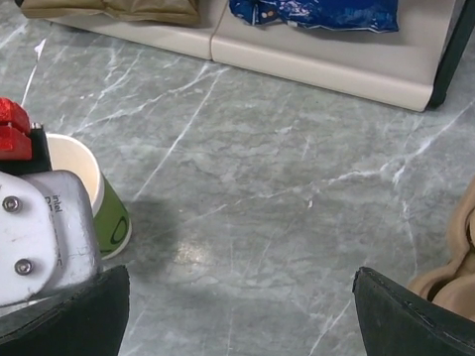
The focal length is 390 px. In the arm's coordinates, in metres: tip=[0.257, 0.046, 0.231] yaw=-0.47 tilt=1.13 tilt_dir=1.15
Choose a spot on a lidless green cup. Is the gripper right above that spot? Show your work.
Lidless green cup: pixel (70, 154)
Spot straight below the gripper: (274, 305)
Gap right in the image ≈ -0.149 m
Gap up in the image ≈ 0.107 m
Image right, in the arm's axes = (cos(yaw), sin(yaw)) = (cos(-0.47), sin(-0.47)) = (0.892, -0.453)
Image up, in the arm's axes = (-sin(yaw), cos(yaw)) = (0.453, 0.892)
Move = gap right * image right + gap up * image up = -0.149 * (0.892, -0.453) + 0.107 * (0.453, 0.892) = (-0.084, 0.163) m
Target = tip + move = (0.257, 0.046) + (-0.084, 0.163) = (0.173, 0.209) m
Distance to move = sqrt((-0.084)^2 + 0.163^2) = 0.183 m
Lined up (within 0.02 m)? 0.183 >= 0.02, so no
